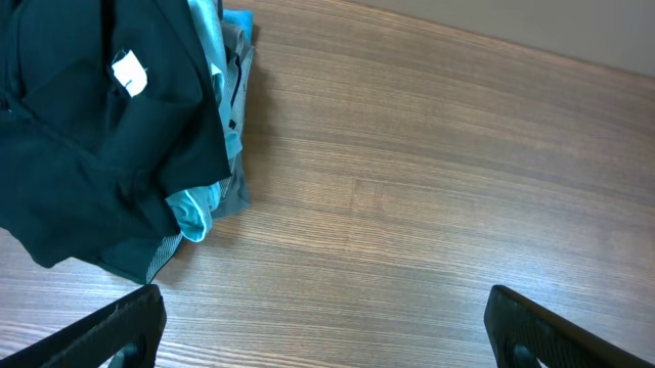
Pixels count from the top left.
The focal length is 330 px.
How much distance separates the camera from the black polo shirt at (92, 153) in metres? Reply in plain English. Along the camera's viewing axis, the black polo shirt at (92, 153) is 0.266m out.
left or right of the jaws: the black polo shirt at (92, 153)
Reply in plain English. Relative to the end effector, the black polo shirt at (92, 153) falls on the left.
how far ahead along the gripper direction is the pale blue garment at (200, 209)
Use metres. Reply in plain English. In the pointing direction, the distance still to close between the jaws and the pale blue garment at (200, 209) is 0.198m.
The pale blue garment at (200, 209) right of the gripper? Return a boolean. False
